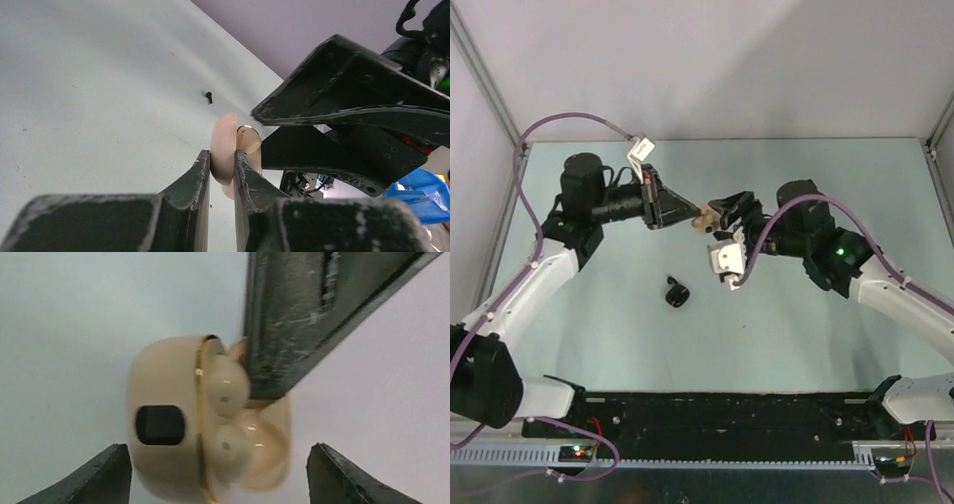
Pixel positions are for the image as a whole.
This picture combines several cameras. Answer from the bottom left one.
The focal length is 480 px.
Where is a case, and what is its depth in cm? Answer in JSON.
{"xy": [170, 436], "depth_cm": 14.2}
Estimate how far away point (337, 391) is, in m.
0.65
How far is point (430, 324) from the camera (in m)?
0.61
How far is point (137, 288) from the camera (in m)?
0.54
